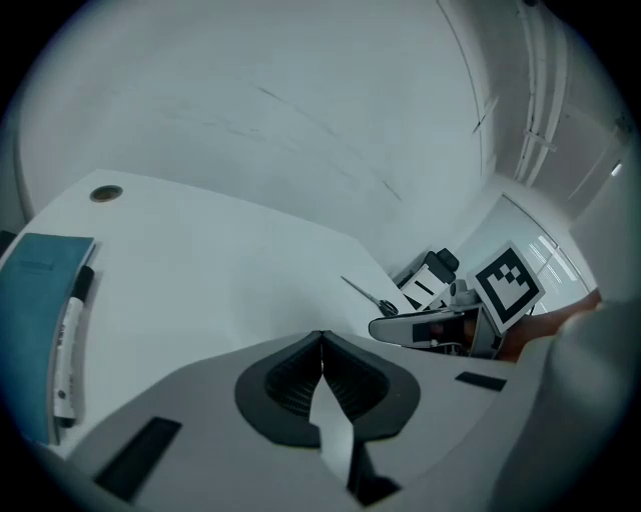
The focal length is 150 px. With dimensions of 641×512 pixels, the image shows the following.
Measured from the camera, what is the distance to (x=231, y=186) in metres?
0.485

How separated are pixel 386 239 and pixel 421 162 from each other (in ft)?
2.064

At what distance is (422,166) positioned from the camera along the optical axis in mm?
791

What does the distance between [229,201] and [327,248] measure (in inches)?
11.23

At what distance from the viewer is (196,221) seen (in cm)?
22.1

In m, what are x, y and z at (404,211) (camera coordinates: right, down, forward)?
(0.637, -0.339, 1.032)

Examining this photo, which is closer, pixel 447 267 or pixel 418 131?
pixel 418 131

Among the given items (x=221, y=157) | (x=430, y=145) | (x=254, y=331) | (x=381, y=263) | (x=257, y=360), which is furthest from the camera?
(x=381, y=263)

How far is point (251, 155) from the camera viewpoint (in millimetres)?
446

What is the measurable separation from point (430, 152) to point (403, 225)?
592 millimetres

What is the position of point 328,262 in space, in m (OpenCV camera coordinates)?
(0.020, 0.016, 0.371)

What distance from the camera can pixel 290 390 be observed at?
0.205 feet

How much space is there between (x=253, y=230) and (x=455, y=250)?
2557 millimetres

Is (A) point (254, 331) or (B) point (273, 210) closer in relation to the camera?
(A) point (254, 331)

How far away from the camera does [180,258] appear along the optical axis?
0.524 feet

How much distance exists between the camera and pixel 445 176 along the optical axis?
0.949 metres

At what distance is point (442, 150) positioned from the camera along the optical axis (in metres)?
0.745
